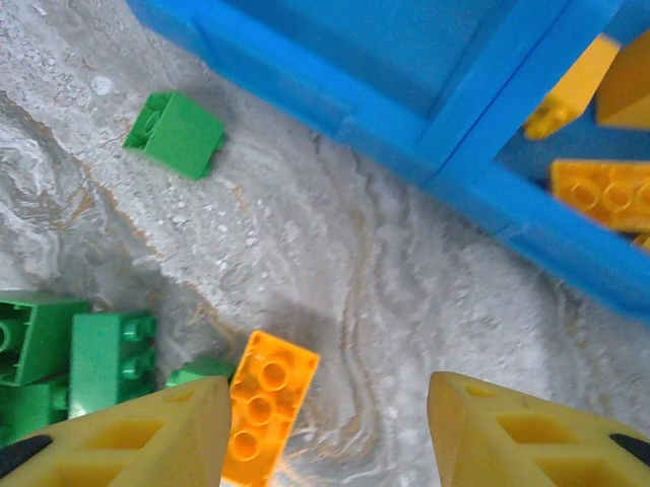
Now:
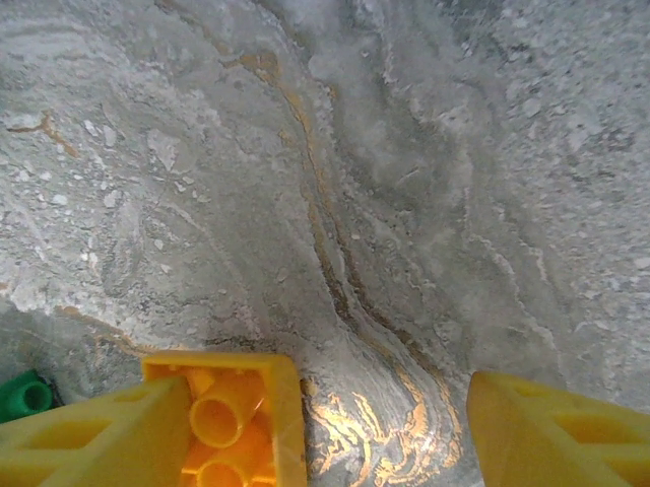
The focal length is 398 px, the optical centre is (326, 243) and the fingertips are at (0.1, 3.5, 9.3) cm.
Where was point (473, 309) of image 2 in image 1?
[404, 374]
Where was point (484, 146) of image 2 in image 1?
[437, 300]
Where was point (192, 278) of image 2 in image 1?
[272, 300]
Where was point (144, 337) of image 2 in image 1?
[228, 319]
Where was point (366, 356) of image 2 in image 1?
[343, 378]
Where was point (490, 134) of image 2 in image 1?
[441, 296]
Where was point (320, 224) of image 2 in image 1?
[350, 302]
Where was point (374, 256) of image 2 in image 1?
[369, 328]
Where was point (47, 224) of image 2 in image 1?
[207, 236]
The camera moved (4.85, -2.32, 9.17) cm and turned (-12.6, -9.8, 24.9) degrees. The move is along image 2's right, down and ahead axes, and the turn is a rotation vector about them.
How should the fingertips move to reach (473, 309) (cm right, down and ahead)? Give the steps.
In image 1: (404, 374)
Lens distortion: small
With the camera's turn undone = (404, 374) rotated by (12.6, 9.8, -24.9) degrees = (503, 229)
Parallax in y = 229 − 309 = -80 px
Pixels from centre = 229 − 243 = -14 px
Depth = (focal length × move down − pixels from centre × move ahead) / parallax = (398 × (-2.32) − (-14) × 9.17) / (-80) = (-923.36 − (-128.38)) / (-80) = -794.98 / (-80) = 9.9 cm
Right of the camera = (x − centre x) × depth / focal length = (473 − 326) × 9.9 / 398 = 3.7 cm
Down from the camera = (y − centre y) × depth / focal length = (309 − 243) × 9.9 / 398 = 1.6 cm
From the fingertips = (right, down, depth) − fingertips = (3.7, 1.6, 9.9) − (0.1, 3.5, 9.3) = (3.6, -1.9, 0.6) cm
If I closed now, would that point be between the fingertips? maybe
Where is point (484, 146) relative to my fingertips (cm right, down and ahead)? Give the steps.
In image 1: (437, 300)
Lens distortion: small
With the camera's turn undone = (437, 300) rotated by (12.6, 9.8, -24.9) degrees = (510, 144)
Parallax in x = 510 − 484 = 26 px
Pixels from centre = 510 − 326 = 184 px
Depth = (focal length × move right − pixels from centre × move ahead) / parallax = (398 × 4.85 − 184 × 9.17) / 26 = (1930.3 − 1687.28) / 26 = 243.02 / 26 = 9.3 cm
Right of the camera = (x − centre x) × depth / focal length = (484 − 326) × 9.3 / 398 = 3.7 cm
Down from the camera = (y − centre y) × depth / focal length = (146 − 243) × 9.3 / 398 = -2.3 cm
From the fingertips = (right, down, depth) − fingertips = (3.7, -2.3, 9.3) − (0.1, 3.5, 9.3) = (3.6, -5.8, 0.0) cm
If I closed now, would that point be between the fingertips? no
